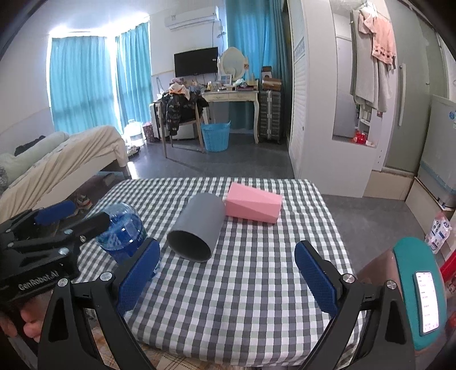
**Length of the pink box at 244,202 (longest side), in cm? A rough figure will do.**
10

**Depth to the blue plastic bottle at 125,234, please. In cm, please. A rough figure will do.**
18

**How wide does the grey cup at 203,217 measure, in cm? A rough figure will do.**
7

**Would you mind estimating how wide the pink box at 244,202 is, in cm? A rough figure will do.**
6

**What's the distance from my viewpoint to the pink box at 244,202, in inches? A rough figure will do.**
12

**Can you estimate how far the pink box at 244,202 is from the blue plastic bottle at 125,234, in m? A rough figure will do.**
0.20

